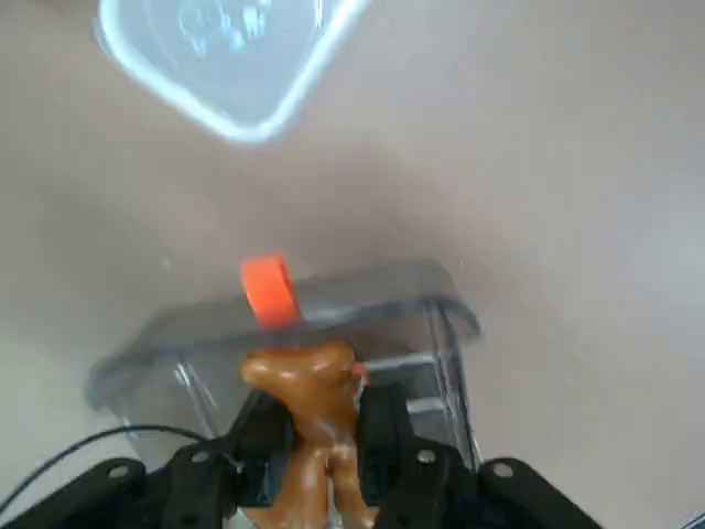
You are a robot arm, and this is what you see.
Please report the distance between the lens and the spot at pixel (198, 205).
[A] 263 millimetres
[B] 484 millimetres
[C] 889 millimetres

A

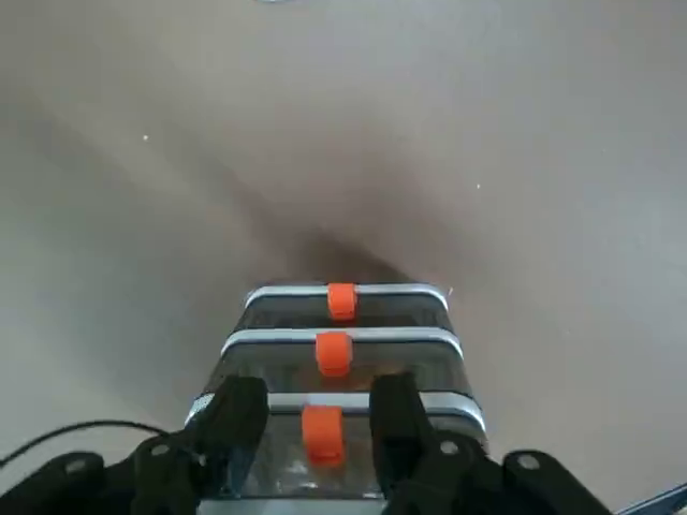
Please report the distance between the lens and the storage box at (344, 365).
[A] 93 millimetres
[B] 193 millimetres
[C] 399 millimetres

B

